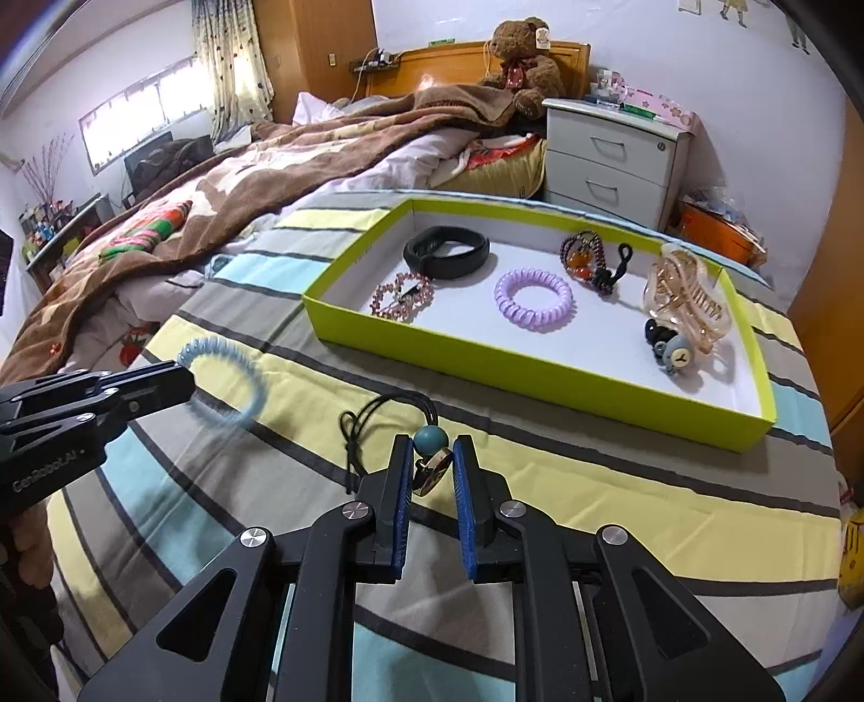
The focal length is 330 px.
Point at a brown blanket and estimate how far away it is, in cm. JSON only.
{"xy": [217, 181], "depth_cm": 80.8}
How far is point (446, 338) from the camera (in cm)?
15.2
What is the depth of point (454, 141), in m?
0.745
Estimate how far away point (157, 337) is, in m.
0.234
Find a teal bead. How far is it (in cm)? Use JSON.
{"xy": [430, 437], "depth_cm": 11.8}
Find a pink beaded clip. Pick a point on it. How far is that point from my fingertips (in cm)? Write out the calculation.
Where the fingertips would meet: pixel (432, 454), depth ≈ 12.9 cm
Pink beaded clip: pixel (406, 303), depth ≈ 21.3 cm
Ahead = object depth - fingertip depth = 21.3 - 12.9 = 8.4 cm
Right of the fingertips ≈ -1.6 cm
Down from the fingertips ≈ -7.5 cm
Total distance = sqrt(ahead^2 + right^2 + down^2) = sqrt(8.4^2 + (-1.6)^2 + (-7.5)^2) = 11.4 cm
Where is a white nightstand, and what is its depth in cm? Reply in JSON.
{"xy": [619, 164], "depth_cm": 68.0}
